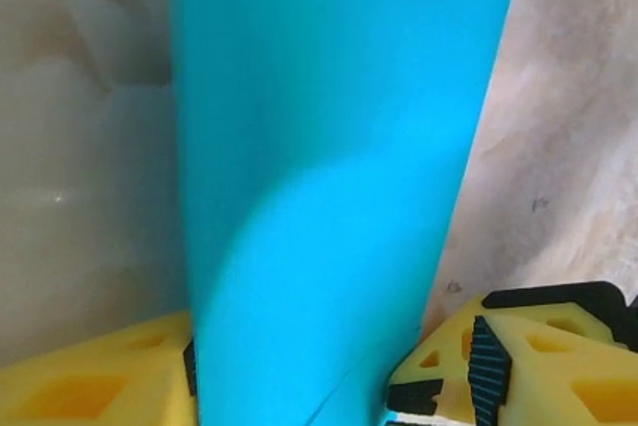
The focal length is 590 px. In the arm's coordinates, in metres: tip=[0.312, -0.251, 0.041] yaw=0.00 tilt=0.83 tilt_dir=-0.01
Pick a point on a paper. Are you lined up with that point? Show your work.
Paper: at (351, 117)
Spot straight below the gripper: (283, 294)
Error right in the image ≈ 0.019 m
Error up in the image ≈ 0.027 m
Image right, in the arm's axes = (cos(yaw), sin(yaw)) = (cos(0.00), sin(0.00)) = (1.000, 0.000)
Image up, in the arm's axes = (-sin(yaw), cos(yaw)) = (0.000, 1.000)
Move = error right * image right + error up * image up = 0.019 * (1.000, 0.000) + 0.027 * (0.000, 1.000) = (0.019, 0.027) m
Goal = tip + move = (0.312, -0.251) + (0.019, 0.027) = (0.331, -0.224) m
Distance to move = sqrt(0.019^2 + 0.027^2) = 0.033 m
Lined up (within 0.02 m)? 0.033 >= 0.02, so no
